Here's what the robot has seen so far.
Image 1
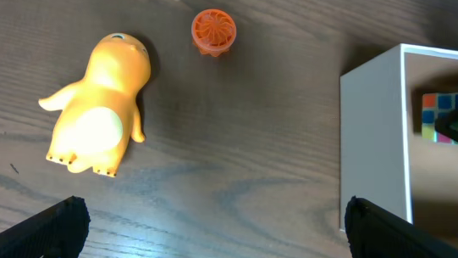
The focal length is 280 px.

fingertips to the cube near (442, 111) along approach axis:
8.2 inches
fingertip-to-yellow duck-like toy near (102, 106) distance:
7.3 inches
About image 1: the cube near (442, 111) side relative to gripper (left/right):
Right
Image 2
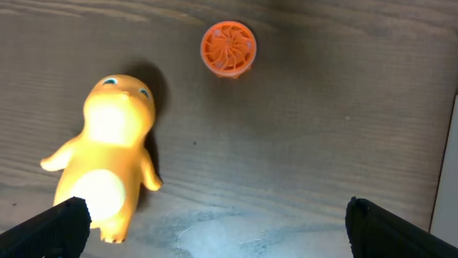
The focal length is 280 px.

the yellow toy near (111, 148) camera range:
8.9 inches
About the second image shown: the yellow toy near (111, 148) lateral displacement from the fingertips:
3.3 inches to the left
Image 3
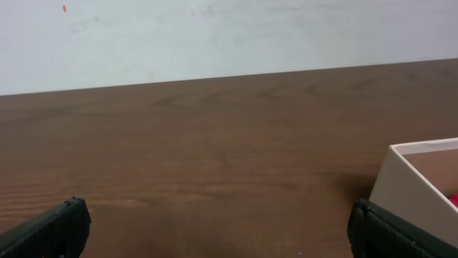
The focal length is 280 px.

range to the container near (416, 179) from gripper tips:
7.3 inches
